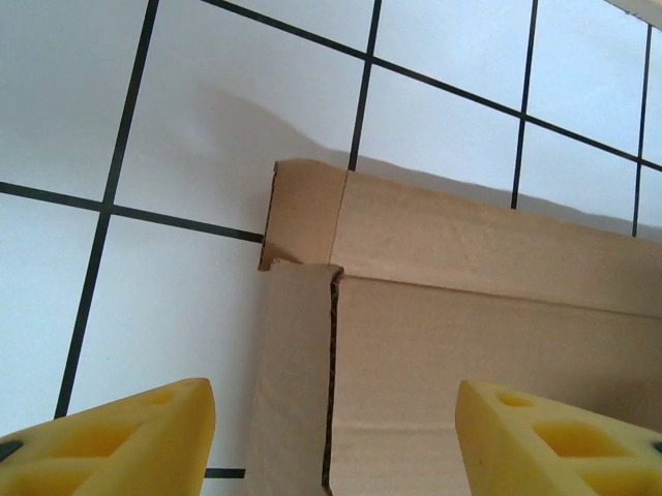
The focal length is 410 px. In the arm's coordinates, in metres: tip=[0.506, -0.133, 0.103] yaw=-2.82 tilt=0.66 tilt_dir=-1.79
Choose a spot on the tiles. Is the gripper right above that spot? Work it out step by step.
Tiles: pixel (208, 135)
Where the gripper would land: (260, 349)
Gap right in the picture ≈ -0.022 m
Gap up in the picture ≈ 0.091 m
Picture right, in the arm's axes = (cos(yaw), sin(yaw)) = (cos(-2.82), sin(-2.82)) = (-0.949, -0.316)
Picture up, in the arm's axes = (-sin(yaw), cos(yaw)) = (0.316, -0.949)
Move = gap right * picture right + gap up * picture up = -0.022 * (-0.949, -0.316) + 0.091 * (0.316, -0.949) = (0.050, -0.079) m
New position = tip + move = (0.506, -0.133) + (0.050, -0.079) = (0.556, -0.212) m
Length of the move = sqrt(0.050^2 + (-0.079)^2) = 0.093 m
Lined up (within 0.02 m)? 0.093 >= 0.02, so no
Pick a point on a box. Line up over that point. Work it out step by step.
Box: pixel (486, 342)
Where the gripper would land: (260, 349)
Gap right in the picture ≈ 0.123 m
Gap up in the picture ≈ -0.004 m
Picture right, in the arm's axes = (cos(yaw), sin(yaw)) = (cos(-2.82), sin(-2.82)) = (-0.949, -0.316)
Picture up, in the arm's axes = (-sin(yaw), cos(yaw)) = (0.316, -0.949)
Move = gap right * picture right + gap up * picture up = 0.123 * (-0.949, -0.316) + (-0.004) * (0.316, -0.949) = (-0.118, -0.035) m
New position = tip + move = (0.506, -0.133) + (-0.118, -0.035) = (0.388, -0.168) m
Length of the move = sqrt((-0.118)^2 + (-0.035)^2) = 0.123 m
Lined up before moving (within 0.02 m)? 0.123 >= 0.02, so no
